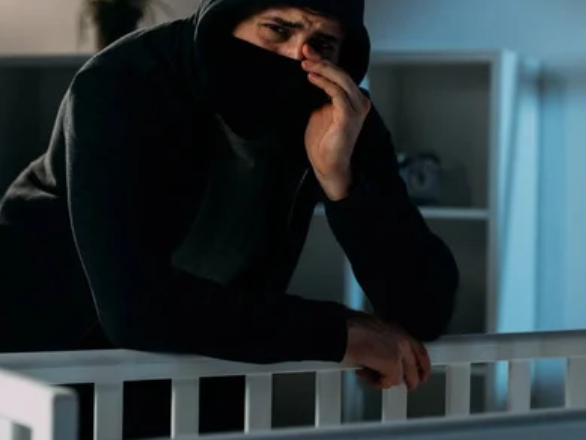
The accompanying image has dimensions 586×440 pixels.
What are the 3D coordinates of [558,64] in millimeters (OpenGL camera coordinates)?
(576, 339, -2953)

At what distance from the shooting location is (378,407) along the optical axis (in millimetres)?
3088

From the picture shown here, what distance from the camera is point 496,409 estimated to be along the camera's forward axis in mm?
2759

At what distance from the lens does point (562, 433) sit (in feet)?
3.82

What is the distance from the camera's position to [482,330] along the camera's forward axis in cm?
297

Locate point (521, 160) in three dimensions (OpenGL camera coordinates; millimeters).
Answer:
(482, 125, -2864)

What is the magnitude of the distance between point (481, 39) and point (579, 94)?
0.25 m

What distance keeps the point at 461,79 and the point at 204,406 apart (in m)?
1.46

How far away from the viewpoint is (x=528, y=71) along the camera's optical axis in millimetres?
2894

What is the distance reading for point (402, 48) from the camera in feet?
10.1

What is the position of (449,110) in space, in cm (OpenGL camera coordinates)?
(35, 24, -303)

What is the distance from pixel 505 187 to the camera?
2.78 meters

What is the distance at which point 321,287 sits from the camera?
3171mm

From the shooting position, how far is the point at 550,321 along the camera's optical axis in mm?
3003

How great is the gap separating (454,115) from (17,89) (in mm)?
1059

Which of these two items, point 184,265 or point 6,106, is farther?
point 6,106

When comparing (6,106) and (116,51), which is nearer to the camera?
(116,51)

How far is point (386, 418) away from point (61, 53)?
6.56 ft

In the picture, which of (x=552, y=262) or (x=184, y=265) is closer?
(x=184, y=265)

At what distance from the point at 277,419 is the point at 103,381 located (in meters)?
1.70

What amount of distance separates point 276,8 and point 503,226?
55.4 inches
